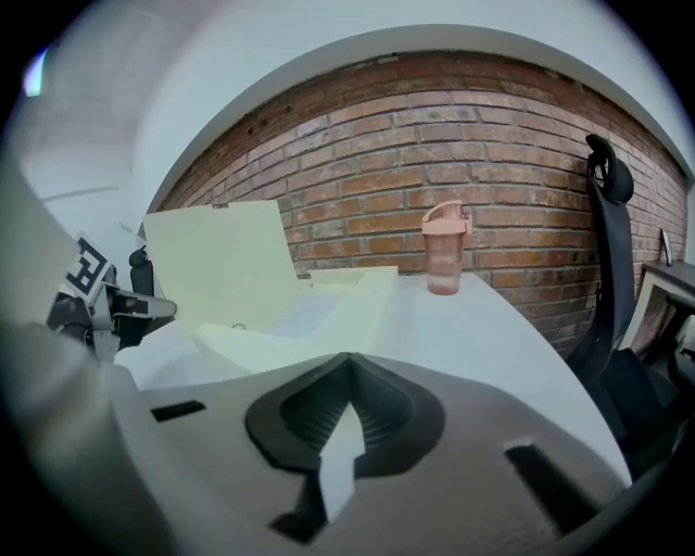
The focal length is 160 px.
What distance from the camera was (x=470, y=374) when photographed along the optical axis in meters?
0.143

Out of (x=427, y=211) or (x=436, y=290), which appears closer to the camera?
(x=436, y=290)

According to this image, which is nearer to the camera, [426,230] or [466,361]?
[466,361]

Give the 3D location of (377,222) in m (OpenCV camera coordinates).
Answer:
(0.074, -0.144, 0.444)

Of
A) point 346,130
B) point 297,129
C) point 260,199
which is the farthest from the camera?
point 260,199

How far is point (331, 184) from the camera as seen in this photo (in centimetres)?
44.9

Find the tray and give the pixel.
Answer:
[315,320]

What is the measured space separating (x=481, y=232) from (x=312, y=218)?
0.498 metres

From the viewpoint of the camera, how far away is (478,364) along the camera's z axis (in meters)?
0.145

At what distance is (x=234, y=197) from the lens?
22.66 inches

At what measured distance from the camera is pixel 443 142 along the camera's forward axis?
0.325 meters

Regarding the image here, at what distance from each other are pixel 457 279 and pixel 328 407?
32.6cm

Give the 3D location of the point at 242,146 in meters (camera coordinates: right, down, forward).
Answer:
(-0.445, -0.523, 0.494)

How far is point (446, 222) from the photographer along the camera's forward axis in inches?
10.58

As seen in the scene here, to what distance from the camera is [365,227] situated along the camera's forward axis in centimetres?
45.8

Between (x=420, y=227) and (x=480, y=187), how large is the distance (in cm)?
19.8

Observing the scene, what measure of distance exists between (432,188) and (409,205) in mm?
76

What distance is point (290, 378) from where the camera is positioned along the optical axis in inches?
2.95
